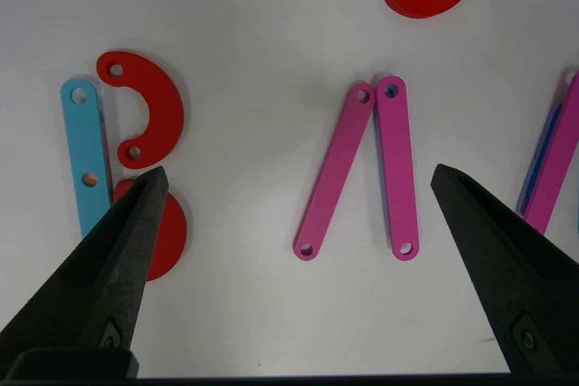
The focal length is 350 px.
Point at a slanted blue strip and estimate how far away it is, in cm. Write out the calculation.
Location: (83, 130)
Opposite edges: (70, 159), (104, 154)
Apparent span = sqrt((104 - 70)^2 + (159 - 154)^2) = 34 px
Real span: about 2.1 cm
Distance = focal length * real span / apparent span = 350 * 2.1 / 34 = 21.6 cm
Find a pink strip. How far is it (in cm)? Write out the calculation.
Location: (357, 109)
Opposite edges: (302, 259), (366, 83)
Apparent span = sqrt((366 - 302)^2 + (259 - 83)^2) = 187 px
Real span: about 12.8 cm
Distance = focal length * real span / apparent span = 350 * 12.8 / 187 = 24.0 cm
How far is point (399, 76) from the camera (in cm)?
23.6
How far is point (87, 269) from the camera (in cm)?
7.8
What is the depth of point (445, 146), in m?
0.25
